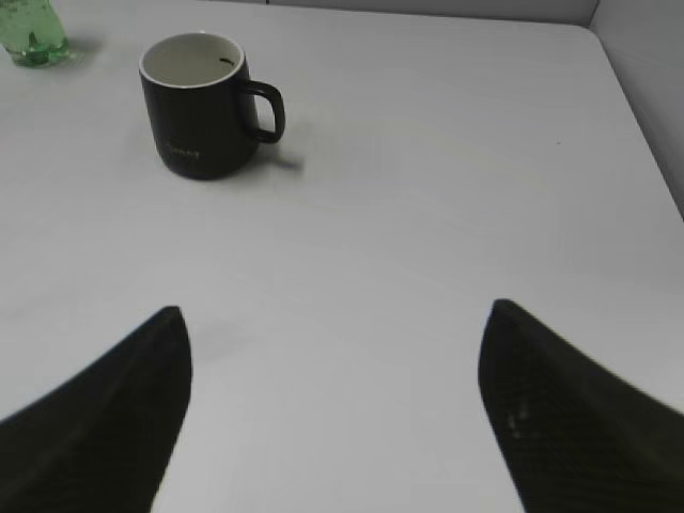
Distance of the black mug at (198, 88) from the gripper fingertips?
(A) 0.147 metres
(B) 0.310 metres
(B)
